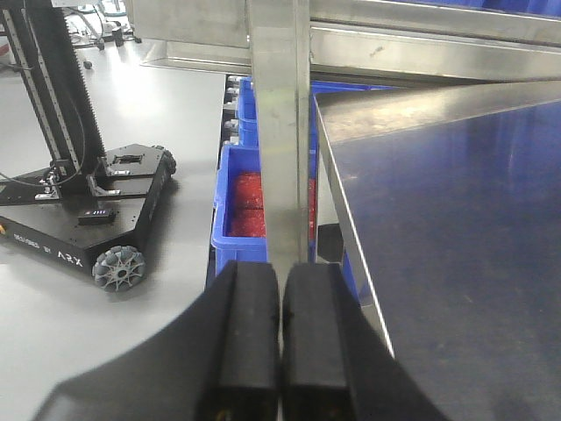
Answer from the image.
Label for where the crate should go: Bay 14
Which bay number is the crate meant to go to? Bay 14
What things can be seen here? Metal table, metal post, blue crate, black wheeled base, pale floor
Of the two, the point at [388, 385] and the steel post located at [280, 131], which one is farther back? the steel post located at [280, 131]
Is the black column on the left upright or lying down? Upright
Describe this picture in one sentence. A metal table with a shiny top and a square post stands on a pale floor, with a blue plastic crate behind the post and a black wheeled base with an upright column to the left.
